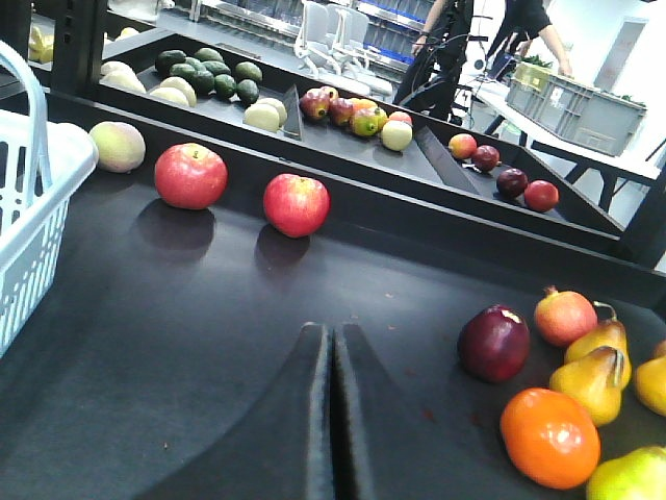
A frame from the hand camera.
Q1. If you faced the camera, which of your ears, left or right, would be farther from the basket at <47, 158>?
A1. Left.

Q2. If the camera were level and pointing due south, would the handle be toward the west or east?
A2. East.

